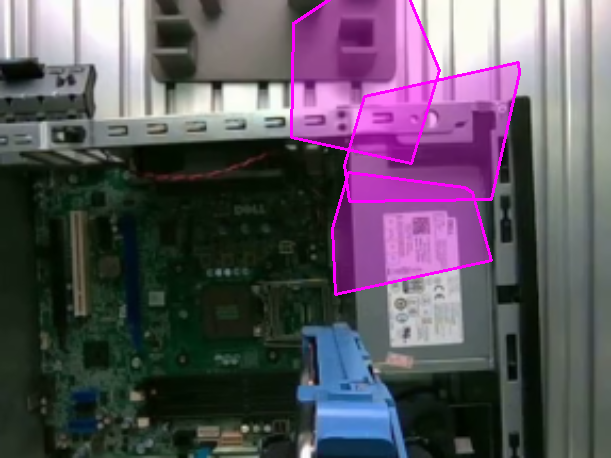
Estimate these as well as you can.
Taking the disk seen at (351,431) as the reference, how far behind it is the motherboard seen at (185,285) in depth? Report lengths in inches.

13.6

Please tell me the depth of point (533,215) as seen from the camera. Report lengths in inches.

12.7

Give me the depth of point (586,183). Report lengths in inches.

19.4

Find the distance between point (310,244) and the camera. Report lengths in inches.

18.5

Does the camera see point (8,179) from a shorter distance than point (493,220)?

No

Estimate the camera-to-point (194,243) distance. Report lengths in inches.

18.6

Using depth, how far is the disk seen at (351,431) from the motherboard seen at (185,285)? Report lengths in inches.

14.3

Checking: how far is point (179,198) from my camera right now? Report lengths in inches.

18.6

